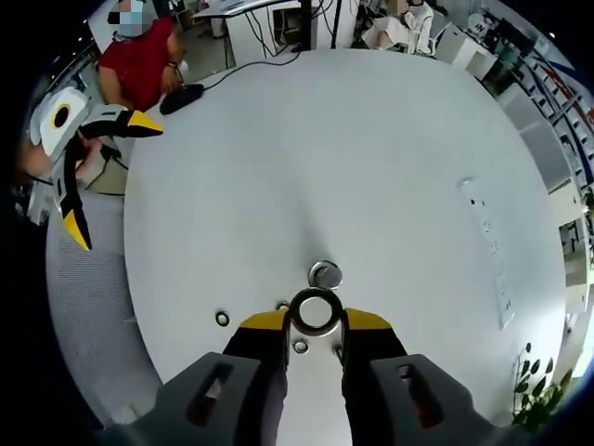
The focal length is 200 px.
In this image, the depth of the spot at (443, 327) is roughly 20 cm.
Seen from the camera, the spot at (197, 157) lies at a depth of 27 cm.
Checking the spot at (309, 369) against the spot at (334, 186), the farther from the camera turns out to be the spot at (334, 186).
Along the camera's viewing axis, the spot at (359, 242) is 23 cm out.
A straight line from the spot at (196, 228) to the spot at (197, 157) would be 12 cm long.
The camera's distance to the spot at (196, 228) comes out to 24 cm.
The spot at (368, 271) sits 22 cm from the camera.
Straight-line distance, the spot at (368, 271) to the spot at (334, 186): 12 cm.
